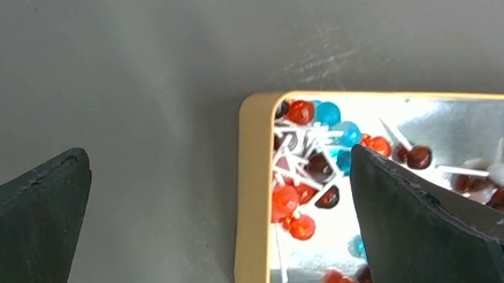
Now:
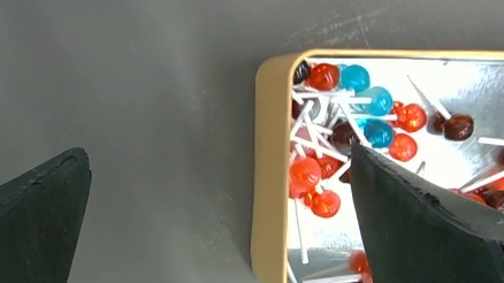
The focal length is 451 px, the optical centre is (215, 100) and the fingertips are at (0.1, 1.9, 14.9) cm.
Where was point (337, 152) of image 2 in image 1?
[312, 180]
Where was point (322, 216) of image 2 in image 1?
[300, 239]
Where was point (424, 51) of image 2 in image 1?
[390, 91]
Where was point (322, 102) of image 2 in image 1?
[299, 136]
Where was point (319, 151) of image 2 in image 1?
[296, 179]
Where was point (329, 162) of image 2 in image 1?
[306, 190]
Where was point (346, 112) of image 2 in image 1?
[321, 144]
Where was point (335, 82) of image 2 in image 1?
[311, 117]
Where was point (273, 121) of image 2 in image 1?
[256, 151]
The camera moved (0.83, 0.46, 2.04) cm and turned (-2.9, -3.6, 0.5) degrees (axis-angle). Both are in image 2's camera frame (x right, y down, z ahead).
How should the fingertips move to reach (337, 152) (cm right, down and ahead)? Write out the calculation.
Same point in image 1: (312, 180)
Lens distortion: small
Corrected for the turn = (312, 180) rotated by (2.9, 3.6, -0.5) degrees = (342, 157)
Parallax in x = 342 - 337 = 5 px, too small to triangulate
Estimated depth ≈ 21.0 cm
Right of the camera = (x - centre x) · depth / focal length = (337 - 215) · 21.0 / 451 = 5.7 cm
Down from the camera = (y - centre y) · depth / focal length = (152 - 100) · 21.0 / 451 = 2.4 cm
Offset = (right, down, depth) - fingertips = (5.7, 2.4, 21.0) - (0.1, 1.9, 14.9) = (5.6, 0.5, 6.1) cm
If I closed now, would that point be between the fingertips? no
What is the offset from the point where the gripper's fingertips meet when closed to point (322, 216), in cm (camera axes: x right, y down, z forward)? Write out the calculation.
Same point in image 1: (300, 239)
Lens distortion: small
Corrected for the turn = (300, 239) rotated by (2.9, 3.6, -0.5) degrees = (329, 215)
Parallax in x = 329 - 322 = 7 px, too small to triangulate
Estimated depth ≈ 21.3 cm
Right of the camera = (x - centre x) · depth / focal length = (322 - 215) · 21.3 / 451 = 5.1 cm
Down from the camera = (y - centre y) · depth / focal length = (216 - 100) · 21.3 / 451 = 5.5 cm
Offset = (right, down, depth) - fingertips = (5.1, 5.5, 21.3) - (0.1, 1.9, 14.9) = (5.0, 3.6, 6.4) cm
If I closed now, would that point be between the fingertips? no
